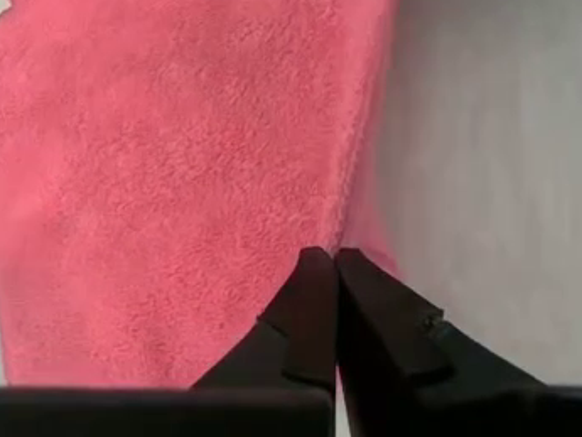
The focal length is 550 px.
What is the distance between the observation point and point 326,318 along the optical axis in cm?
7.5

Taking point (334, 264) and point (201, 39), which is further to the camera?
point (201, 39)

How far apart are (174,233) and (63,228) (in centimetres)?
5.3

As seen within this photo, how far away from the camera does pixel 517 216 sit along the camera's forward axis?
0.706ft

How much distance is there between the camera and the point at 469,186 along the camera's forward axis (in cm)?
22.1

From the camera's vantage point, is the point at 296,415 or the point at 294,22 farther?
the point at 294,22

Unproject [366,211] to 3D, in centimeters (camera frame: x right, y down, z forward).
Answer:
(3.1, -0.3, 22.5)

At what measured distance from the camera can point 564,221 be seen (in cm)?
21.1

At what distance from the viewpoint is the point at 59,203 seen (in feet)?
0.786

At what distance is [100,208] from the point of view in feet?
0.768

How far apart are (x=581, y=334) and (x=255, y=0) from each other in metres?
0.188

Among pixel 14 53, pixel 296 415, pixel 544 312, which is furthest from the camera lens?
pixel 14 53

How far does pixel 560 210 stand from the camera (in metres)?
0.212

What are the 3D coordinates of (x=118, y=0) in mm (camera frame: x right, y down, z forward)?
(-83, -105, 257)

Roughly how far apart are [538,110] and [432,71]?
0.046 metres

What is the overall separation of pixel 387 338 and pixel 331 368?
0.037ft

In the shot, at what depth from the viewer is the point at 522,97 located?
8.81 inches

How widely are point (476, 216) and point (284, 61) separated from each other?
101 millimetres

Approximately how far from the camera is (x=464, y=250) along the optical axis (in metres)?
0.217

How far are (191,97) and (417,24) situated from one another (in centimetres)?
10.5

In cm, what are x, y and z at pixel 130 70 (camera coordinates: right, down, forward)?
(-7.4, -6.8, 24.7)

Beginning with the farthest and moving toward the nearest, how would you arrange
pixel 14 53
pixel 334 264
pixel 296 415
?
pixel 14 53, pixel 334 264, pixel 296 415

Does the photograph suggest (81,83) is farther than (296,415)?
Yes
